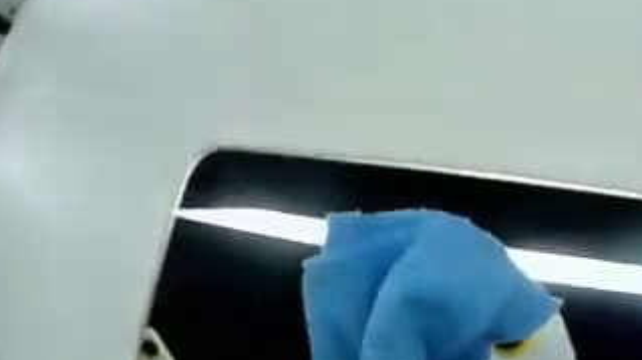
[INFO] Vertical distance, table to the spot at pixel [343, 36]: 0 mm
